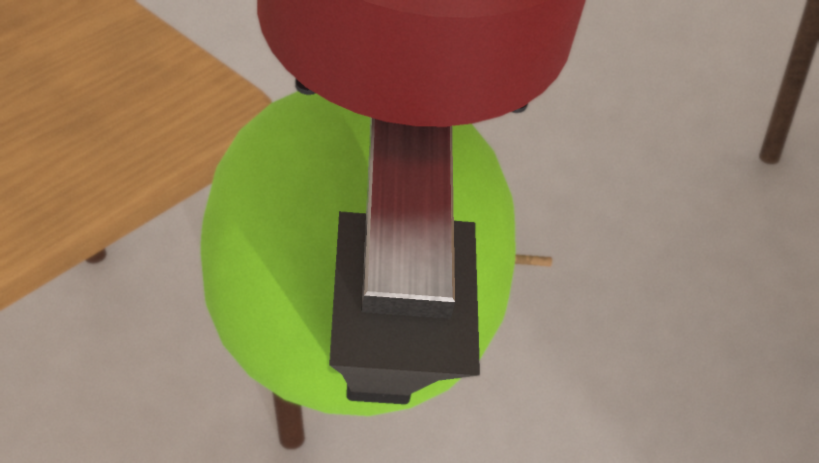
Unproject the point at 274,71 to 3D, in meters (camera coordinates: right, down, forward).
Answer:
(-0.200, -0.238, 1.665)

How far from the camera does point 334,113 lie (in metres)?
0.25

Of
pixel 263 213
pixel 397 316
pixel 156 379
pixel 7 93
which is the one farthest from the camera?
pixel 156 379

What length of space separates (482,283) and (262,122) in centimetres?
6.2

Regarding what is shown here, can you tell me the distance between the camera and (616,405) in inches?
49.25

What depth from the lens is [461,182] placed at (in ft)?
0.81

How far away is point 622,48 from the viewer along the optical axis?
1.71 meters

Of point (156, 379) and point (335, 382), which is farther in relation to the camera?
point (156, 379)

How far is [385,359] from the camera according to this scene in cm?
18.0

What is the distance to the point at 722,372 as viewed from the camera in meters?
1.28

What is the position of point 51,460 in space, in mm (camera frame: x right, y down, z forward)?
(-383, 246, 1199)

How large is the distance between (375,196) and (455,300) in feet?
0.07

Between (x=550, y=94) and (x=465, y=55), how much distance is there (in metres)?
1.47

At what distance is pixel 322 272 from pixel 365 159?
0.03 meters

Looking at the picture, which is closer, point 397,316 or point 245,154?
point 397,316

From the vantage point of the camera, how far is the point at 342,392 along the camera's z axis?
25.1 cm

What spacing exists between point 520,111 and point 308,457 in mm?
1035

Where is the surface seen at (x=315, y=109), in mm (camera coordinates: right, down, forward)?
(-21, -27, 251)

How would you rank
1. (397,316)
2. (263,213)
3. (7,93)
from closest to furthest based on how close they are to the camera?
(397,316) < (263,213) < (7,93)

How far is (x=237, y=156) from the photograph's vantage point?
254 mm

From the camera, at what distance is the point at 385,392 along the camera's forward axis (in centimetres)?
23.2

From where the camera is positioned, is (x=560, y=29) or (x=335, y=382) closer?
(x=560, y=29)

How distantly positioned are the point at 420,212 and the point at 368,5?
3.7cm
